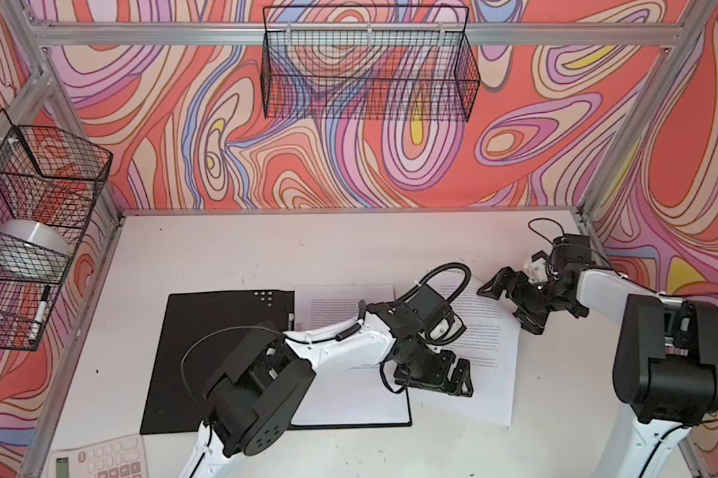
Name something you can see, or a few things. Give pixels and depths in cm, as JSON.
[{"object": "white tape roll in basket", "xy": [38, 234], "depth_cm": 73.9}]
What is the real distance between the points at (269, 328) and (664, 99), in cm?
95.8
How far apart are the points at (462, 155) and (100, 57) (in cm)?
79.8
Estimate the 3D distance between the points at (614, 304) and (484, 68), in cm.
56.6
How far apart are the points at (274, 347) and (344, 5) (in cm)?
66.7
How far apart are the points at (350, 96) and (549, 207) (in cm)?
61.9
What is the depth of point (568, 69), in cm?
101.0
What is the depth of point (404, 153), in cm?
116.4
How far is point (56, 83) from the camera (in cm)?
97.4
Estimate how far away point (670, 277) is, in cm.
99.8
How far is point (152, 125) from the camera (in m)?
1.09
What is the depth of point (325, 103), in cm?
106.5
